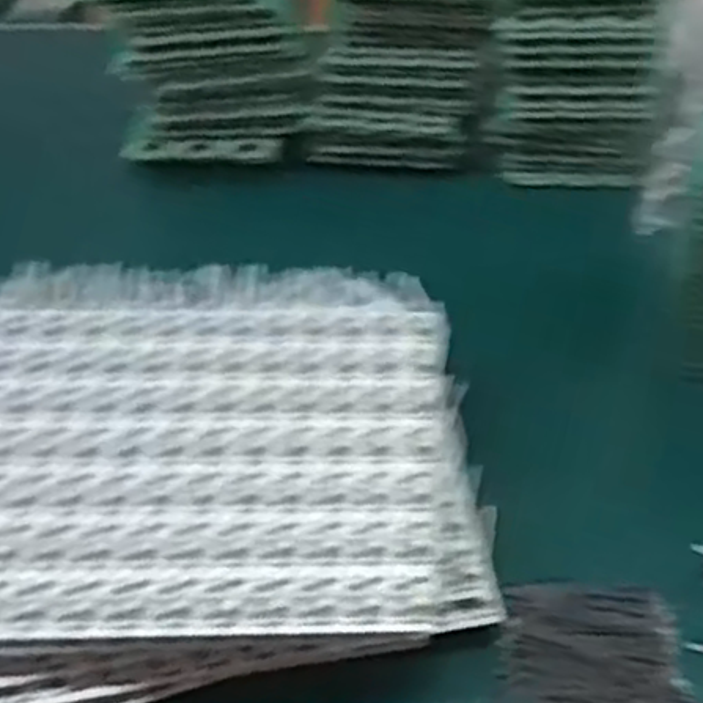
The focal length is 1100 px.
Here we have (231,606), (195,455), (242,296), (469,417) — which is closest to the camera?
(231,606)

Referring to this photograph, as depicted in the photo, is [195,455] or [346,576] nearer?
[346,576]

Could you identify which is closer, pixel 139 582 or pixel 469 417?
pixel 139 582

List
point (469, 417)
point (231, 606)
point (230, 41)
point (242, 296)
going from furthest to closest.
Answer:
1. point (469, 417)
2. point (230, 41)
3. point (242, 296)
4. point (231, 606)

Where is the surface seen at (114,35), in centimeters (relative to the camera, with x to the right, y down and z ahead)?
(-17.4, -23.7, 85.9)

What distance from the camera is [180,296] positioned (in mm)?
741

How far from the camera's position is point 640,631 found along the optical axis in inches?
22.84

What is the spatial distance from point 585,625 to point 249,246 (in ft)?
1.673

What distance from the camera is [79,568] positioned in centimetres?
57.3

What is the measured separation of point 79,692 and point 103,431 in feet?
0.467

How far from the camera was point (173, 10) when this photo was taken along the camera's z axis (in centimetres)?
85.1

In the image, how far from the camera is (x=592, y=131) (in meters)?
0.875

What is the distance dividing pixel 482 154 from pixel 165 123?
0.253m

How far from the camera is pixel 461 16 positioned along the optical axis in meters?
0.826

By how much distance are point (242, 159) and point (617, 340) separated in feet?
1.184

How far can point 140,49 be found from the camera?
0.852 metres

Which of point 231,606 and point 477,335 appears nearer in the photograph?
point 231,606

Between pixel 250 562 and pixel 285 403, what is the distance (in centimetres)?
11.7

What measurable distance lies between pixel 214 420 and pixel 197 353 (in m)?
0.063

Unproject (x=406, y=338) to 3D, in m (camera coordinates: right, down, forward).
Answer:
(0.035, -0.008, 0.689)

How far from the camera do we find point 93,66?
34.29 inches

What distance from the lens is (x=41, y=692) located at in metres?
0.571

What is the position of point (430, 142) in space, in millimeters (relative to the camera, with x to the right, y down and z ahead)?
(65, -173, 905)
